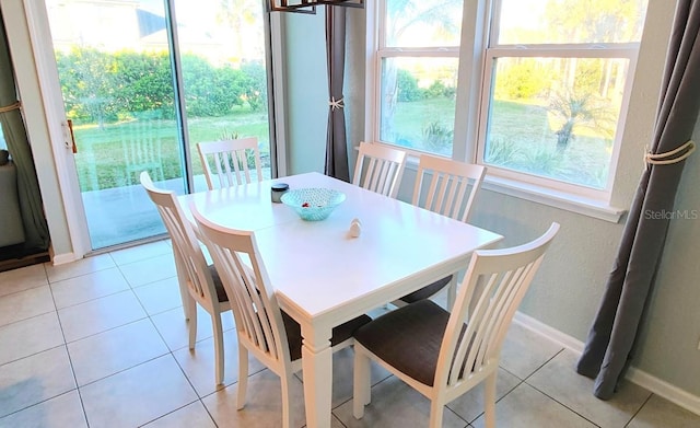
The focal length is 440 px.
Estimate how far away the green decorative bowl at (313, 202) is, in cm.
218.6
